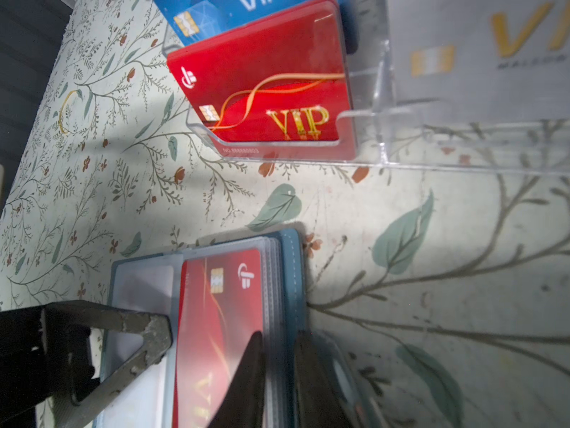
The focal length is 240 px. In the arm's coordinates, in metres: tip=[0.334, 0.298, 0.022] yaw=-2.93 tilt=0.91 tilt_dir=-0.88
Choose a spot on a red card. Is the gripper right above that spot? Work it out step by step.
Red card: at (218, 334)
Where the gripper would land: (280, 345)
Gap right in the picture ~ -0.032 m
Gap up in the picture ~ 0.002 m
Picture right, in the arm's axes = (cos(yaw), sin(yaw)) = (cos(-2.93), sin(-2.93)) = (-0.978, -0.210)
Picture up, in the arm's axes = (-sin(yaw), cos(yaw)) = (0.210, -0.978)
Move = gap right * picture right + gap up * picture up = -0.032 * (-0.978, -0.210) + 0.002 * (0.210, -0.978) = (0.032, 0.005) m
Target = tip + move = (0.334, 0.298) + (0.032, 0.005) = (0.366, 0.303) m
Length of the move = sqrt(0.032**2 + 0.005**2) = 0.032 m
Lined up (within 0.02 m)? 0.032 >= 0.02, so no
